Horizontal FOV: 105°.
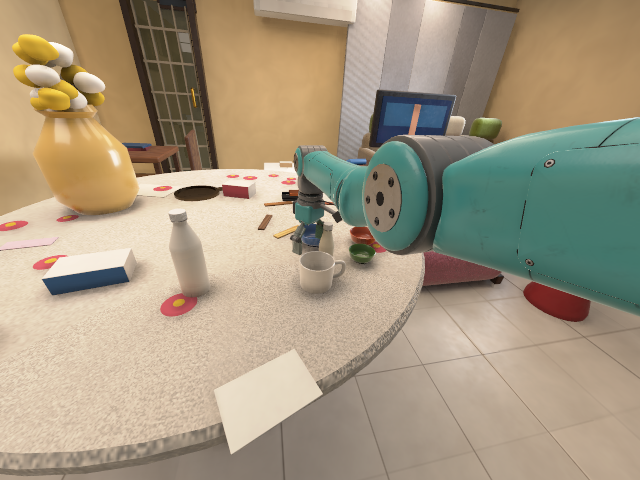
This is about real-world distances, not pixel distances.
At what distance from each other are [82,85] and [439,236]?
3.833 ft

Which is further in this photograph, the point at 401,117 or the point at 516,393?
the point at 401,117

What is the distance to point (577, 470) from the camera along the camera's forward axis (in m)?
0.95

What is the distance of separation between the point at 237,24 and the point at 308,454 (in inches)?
169.24

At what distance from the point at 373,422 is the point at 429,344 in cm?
57.7

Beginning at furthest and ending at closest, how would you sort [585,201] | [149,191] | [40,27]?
[40,27], [149,191], [585,201]

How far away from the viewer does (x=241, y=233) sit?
0.87m

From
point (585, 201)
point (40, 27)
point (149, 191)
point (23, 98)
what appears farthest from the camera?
point (40, 27)

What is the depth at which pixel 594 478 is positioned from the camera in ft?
3.07

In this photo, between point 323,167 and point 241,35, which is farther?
point 241,35

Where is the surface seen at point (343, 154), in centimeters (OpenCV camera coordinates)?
(37.8, -137.5, 392.9)

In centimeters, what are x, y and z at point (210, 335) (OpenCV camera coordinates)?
(-22.1, 19.3, 49.4)

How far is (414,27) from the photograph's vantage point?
3278 mm

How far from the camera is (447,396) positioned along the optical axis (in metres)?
1.17

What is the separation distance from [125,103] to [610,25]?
580.6 cm

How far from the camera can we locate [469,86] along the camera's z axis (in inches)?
149.36

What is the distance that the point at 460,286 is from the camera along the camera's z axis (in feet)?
6.28

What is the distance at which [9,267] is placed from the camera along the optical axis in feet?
2.10

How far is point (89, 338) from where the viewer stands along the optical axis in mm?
473

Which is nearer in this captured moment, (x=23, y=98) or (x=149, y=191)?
(x=149, y=191)

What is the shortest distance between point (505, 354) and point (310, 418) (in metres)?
1.16

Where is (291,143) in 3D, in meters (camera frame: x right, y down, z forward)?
(-0.459, -1.555, 3.937)

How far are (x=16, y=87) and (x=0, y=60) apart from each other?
198mm
